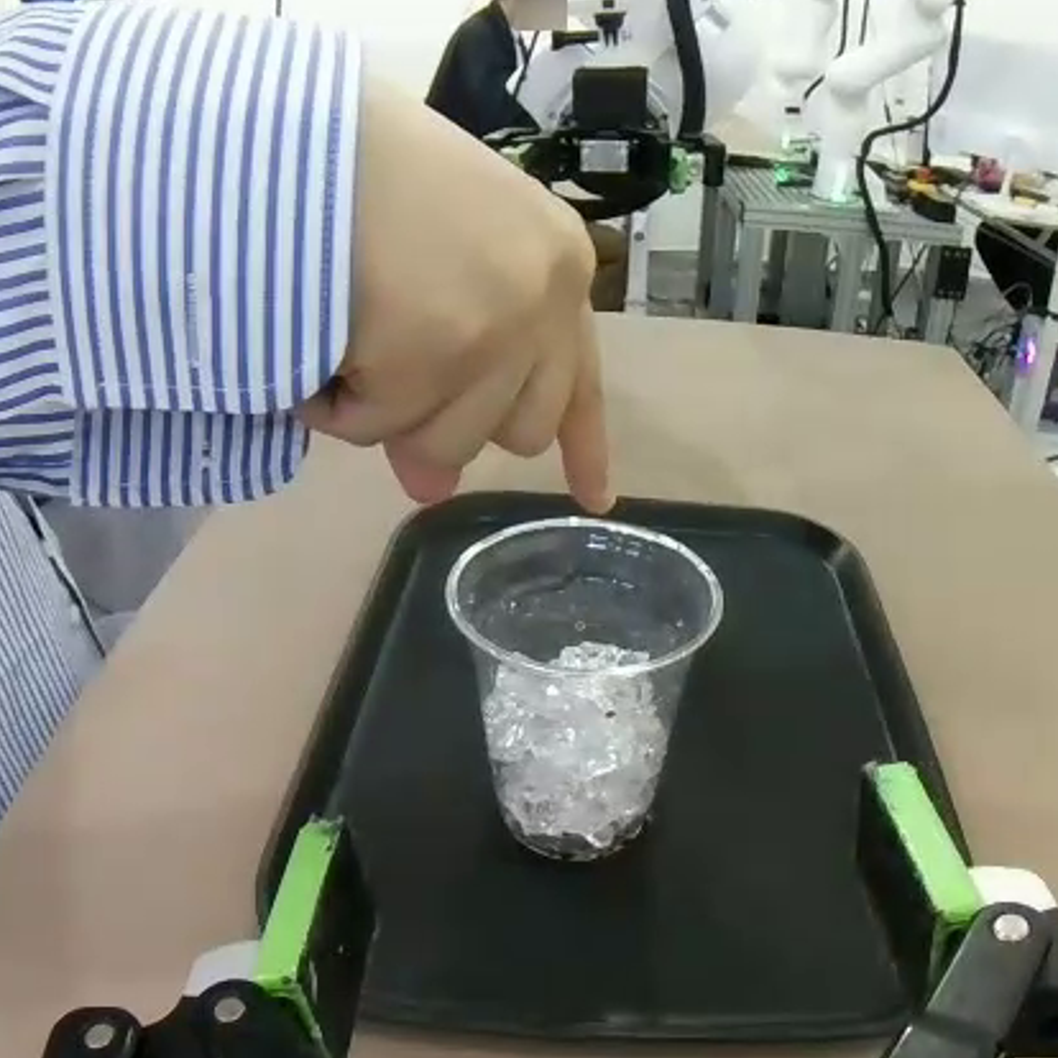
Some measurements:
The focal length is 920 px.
Hey, in this wrist-cam shot, is the iced cup down or up from the tray @ [729, 926]? Answer: Up.
The camera is staying still. Which way should the tray @ [729, 926] move so it's centred from side to side in the photo? Answer: Left.
